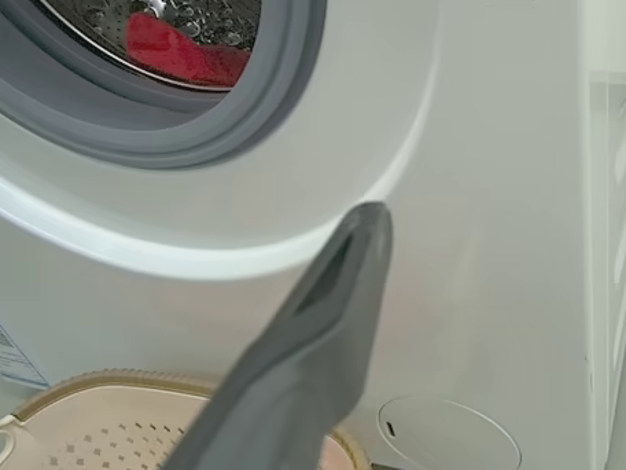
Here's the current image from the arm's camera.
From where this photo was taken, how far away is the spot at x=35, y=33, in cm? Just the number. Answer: 50.8
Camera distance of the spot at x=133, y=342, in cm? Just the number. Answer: 56.2
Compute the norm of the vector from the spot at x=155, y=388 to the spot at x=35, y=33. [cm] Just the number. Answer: 25.5
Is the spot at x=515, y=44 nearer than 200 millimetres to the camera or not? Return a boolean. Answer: false
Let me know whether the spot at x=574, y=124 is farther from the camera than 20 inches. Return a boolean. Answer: false
